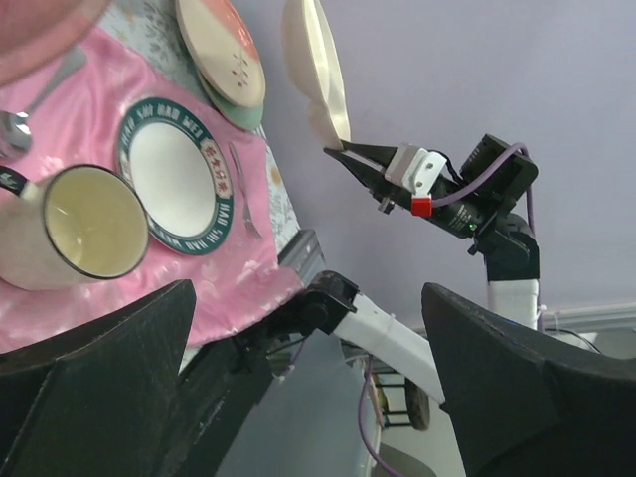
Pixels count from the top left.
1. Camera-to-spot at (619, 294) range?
727 mm
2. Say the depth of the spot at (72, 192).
310 mm
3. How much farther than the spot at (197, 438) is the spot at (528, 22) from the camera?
157 mm
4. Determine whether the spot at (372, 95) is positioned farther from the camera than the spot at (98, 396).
Yes
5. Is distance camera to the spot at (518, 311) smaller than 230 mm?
No
